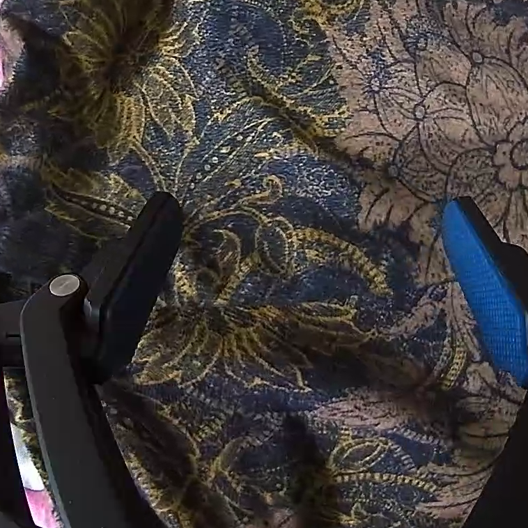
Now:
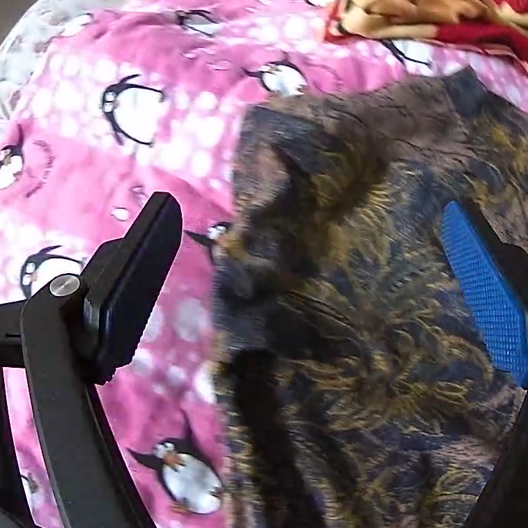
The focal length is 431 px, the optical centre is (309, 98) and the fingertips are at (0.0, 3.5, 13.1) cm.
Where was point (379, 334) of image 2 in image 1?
[186, 238]
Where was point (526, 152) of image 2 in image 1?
out of view
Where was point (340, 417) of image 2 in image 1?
[144, 366]
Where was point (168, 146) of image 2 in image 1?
out of view
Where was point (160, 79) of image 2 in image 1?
out of view
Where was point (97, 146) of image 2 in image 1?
out of view
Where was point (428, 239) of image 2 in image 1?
[240, 87]
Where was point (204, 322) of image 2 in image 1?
out of view
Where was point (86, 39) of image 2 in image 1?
out of view
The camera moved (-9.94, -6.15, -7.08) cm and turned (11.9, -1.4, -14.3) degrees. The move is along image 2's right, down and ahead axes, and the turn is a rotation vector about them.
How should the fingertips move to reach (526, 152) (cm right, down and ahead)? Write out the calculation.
Match in image 1: out of view, so can't triangulate
Depth by eye ~ 28.7 cm
Right of the camera ~ 16.0 cm
Down from the camera ~ 4.0 cm
From the fingertips = (right, down, depth) - fingertips = (16.0, 4.0, 28.7) - (0.0, 3.5, 13.1) = (16.0, 0.5, 15.6) cm
Is that point where the fingertips would close? no
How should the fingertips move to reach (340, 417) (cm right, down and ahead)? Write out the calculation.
Match in image 1: (144, 366)
Lens distortion: too large to triangulate
Depth by eye ~ 18.0 cm
Right of the camera ~ 1.6 cm
Down from the camera ~ 16.8 cm
From the fingertips = (right, down, depth) - fingertips = (1.6, 16.8, 18.0) - (0.0, 3.5, 13.1) = (1.6, 13.3, 4.9) cm
Is that point where the fingertips would close? no
